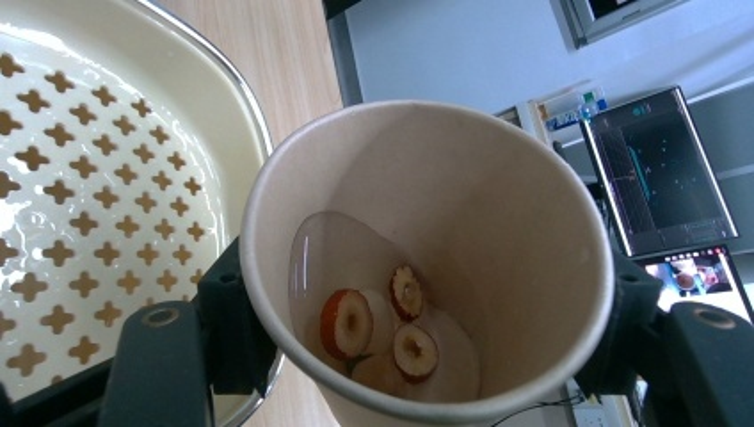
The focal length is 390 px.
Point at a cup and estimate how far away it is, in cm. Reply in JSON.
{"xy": [497, 205], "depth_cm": 10.3}
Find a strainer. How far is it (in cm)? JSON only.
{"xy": [80, 178], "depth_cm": 12.0}
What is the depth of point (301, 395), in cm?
30.4
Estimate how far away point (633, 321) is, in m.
0.071
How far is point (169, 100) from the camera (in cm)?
14.9
